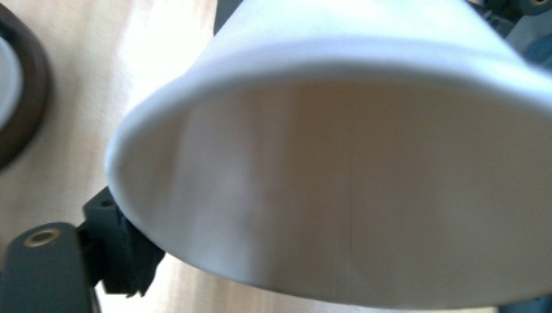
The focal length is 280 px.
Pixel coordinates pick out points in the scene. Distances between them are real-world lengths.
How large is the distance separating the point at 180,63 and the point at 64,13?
68 mm

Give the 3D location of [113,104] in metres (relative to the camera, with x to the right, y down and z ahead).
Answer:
(-0.086, -0.027, 0.150)

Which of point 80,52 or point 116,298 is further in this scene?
point 80,52

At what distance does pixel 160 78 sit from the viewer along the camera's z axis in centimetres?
15.8

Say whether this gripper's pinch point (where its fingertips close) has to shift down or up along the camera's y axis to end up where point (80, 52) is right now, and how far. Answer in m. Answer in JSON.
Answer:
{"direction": "up", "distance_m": 0.063}

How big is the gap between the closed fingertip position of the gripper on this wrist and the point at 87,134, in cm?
11.4

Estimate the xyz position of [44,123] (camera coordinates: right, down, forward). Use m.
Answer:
(-0.117, -0.017, 0.143)

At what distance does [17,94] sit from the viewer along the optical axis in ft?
0.427

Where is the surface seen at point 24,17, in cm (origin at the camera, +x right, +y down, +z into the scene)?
(-13.5, -7.5, 15.1)

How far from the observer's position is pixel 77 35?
154mm

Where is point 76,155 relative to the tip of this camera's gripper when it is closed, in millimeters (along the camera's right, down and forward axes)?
(-112, -7, 30)

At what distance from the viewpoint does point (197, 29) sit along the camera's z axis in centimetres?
16.7

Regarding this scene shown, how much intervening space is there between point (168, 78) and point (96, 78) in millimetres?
37

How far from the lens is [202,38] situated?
0.546 feet

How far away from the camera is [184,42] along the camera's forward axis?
0.164m

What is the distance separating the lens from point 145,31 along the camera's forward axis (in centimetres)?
16.1

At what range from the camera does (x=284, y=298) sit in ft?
0.480

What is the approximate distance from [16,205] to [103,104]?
2.45 inches

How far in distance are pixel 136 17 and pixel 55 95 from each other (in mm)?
62

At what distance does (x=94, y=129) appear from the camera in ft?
0.480

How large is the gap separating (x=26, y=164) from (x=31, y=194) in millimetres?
15

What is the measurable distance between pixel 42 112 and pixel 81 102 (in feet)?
0.058
